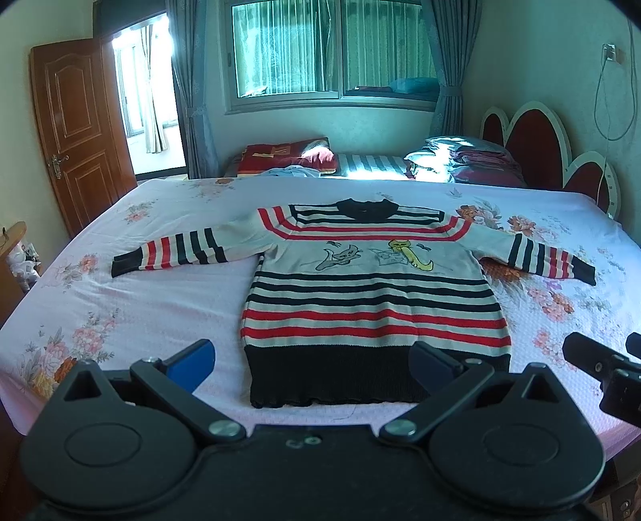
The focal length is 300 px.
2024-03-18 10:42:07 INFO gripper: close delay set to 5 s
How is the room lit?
The room is bright, with strong daylight coming through the doorway.
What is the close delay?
5 s
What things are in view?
Bed, sweater, pillows, headboard, curtains, window, door, robot gripper
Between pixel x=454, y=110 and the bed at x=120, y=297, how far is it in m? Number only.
2.37
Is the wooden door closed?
No, the door is standing open.
